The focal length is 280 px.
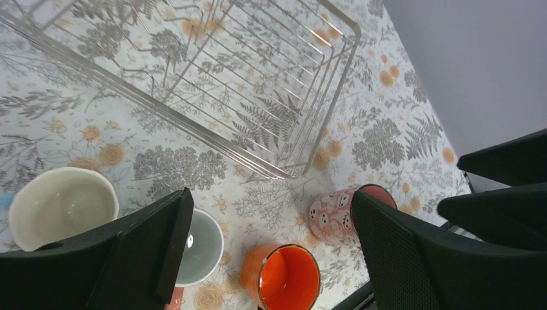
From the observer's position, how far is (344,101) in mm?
568

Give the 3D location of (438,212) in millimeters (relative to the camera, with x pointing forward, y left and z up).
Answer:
(202, -120, -40)

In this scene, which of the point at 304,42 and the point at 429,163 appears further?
the point at 429,163

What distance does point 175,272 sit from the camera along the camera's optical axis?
0.124 meters

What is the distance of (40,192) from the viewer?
255mm

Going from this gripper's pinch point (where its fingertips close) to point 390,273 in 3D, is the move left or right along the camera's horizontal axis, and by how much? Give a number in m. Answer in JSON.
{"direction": "right", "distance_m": 0.044}

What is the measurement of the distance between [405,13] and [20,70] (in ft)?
2.676

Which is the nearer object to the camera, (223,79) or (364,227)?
(364,227)

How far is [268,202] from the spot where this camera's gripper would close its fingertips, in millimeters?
307

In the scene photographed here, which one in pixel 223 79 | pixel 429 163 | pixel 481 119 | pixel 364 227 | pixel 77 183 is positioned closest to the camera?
pixel 364 227

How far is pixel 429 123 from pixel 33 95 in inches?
29.42

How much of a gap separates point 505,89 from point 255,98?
563mm

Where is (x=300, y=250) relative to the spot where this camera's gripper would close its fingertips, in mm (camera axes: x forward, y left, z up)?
(217, -37, -103)

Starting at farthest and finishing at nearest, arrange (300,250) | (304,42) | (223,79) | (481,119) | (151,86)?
1. (481,119)
2. (304,42)
3. (223,79)
4. (151,86)
5. (300,250)

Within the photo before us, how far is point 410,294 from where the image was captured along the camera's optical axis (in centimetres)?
8.5

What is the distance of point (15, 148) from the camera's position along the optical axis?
0.336 m

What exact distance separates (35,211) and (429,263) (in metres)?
0.321

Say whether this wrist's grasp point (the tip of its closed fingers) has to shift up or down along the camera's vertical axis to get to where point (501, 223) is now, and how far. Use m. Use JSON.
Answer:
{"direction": "down", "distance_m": 0.023}

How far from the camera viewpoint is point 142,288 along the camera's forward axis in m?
0.093

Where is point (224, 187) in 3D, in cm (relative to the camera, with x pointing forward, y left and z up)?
(42.8, 7.8, -4.5)

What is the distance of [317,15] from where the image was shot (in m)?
0.593

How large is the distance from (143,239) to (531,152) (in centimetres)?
29.3

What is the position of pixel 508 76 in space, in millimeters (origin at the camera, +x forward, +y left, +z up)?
(597, -509, 177)

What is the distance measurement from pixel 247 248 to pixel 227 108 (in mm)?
226

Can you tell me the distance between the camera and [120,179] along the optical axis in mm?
373

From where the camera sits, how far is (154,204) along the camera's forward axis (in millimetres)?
119

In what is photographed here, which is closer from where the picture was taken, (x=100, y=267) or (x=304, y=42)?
(x=100, y=267)
